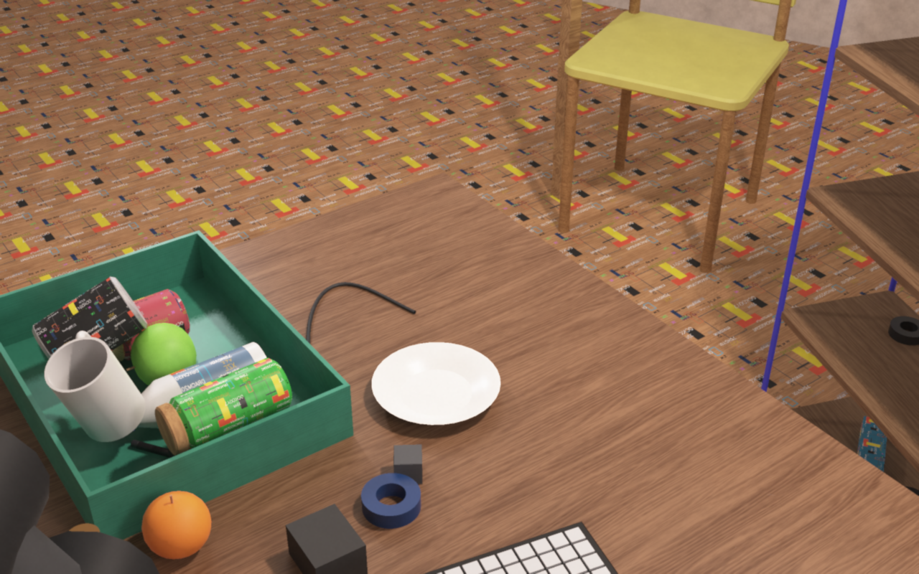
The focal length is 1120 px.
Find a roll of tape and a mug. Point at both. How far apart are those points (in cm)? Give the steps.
Roll of tape: at (394, 511), depth ≈ 116.0 cm
Mug: at (100, 399), depth ≈ 116.8 cm
Offset across the image ≈ 32.9 cm
Depth offset = 116.8 − 116.0 = 0.8 cm
Straight-line distance = √(offset across the image² + depth offset²) = √(32.9² + 0.8²) = 32.9 cm
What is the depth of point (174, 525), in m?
1.095
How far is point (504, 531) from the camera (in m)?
1.163
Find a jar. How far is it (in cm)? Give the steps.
Pixel: (223, 405)
Edge pixels: (160, 432), (286, 378)
Span in the image = √((286 − 160)² + (432 − 378)²) = 137 px
Actual span ≈ 14.3 cm
Depth = focal length × actual span / span in the image = 1120 × 14.3 / 137 = 116.9 cm
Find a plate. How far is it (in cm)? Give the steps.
Pixel: (436, 383)
Edge pixels: (372, 383), (500, 383)
Span in the image = 500 − 372 = 128 px
Actual span ≈ 15.3 cm
Depth = focal length × actual span / span in the image = 1120 × 15.3 / 128 = 133.9 cm
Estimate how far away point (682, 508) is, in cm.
119.1
